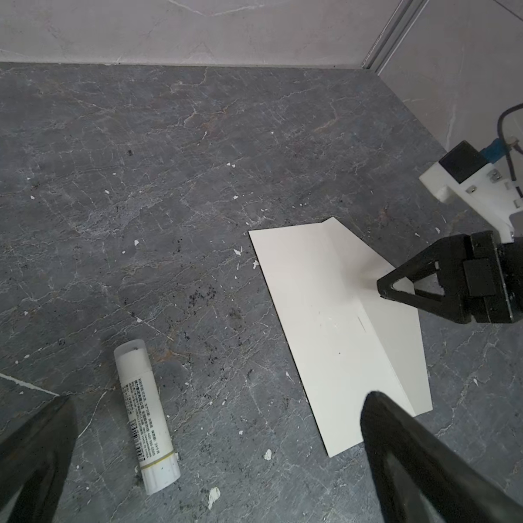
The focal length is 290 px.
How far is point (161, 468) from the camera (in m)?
0.201
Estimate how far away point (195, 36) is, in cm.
48.5
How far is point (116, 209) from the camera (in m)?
0.320
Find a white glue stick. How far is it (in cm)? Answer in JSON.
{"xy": [147, 421], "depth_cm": 21.2}
